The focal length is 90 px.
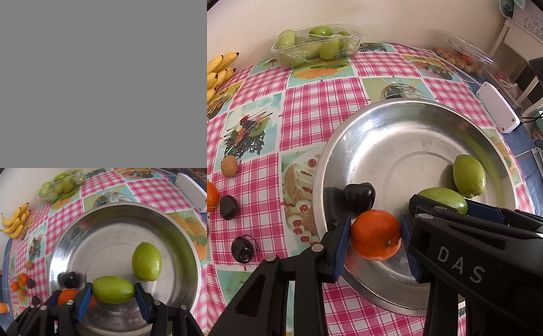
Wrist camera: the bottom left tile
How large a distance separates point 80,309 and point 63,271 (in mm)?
103

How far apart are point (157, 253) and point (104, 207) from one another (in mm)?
108

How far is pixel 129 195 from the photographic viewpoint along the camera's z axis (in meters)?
0.177

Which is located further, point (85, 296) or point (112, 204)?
point (112, 204)

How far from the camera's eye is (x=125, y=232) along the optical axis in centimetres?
15.3

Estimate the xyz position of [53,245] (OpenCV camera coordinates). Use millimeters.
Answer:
(-119, -18, 203)

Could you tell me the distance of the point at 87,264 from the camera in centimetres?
15.8

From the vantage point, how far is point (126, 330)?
0.342ft

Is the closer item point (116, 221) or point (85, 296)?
point (85, 296)

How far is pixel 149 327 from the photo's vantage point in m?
0.093

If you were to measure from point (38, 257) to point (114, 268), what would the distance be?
21.3 centimetres

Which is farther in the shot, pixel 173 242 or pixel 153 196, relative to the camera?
pixel 153 196

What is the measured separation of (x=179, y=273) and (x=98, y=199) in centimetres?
22.4

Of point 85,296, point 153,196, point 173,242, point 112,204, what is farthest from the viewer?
point 153,196

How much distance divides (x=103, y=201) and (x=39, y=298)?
0.282 metres

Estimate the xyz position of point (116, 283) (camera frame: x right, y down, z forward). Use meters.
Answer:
(0.015, 0.037, 0.104)

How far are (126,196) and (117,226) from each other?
8.7 cm

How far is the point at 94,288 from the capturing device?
0.363 ft

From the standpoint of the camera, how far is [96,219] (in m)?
0.158

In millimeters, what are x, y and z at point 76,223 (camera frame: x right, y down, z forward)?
(-48, -50, 153)

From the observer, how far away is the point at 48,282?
0.137 m

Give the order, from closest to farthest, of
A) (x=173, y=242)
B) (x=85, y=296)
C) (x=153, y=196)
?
(x=85, y=296)
(x=173, y=242)
(x=153, y=196)

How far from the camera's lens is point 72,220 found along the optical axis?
0.205m
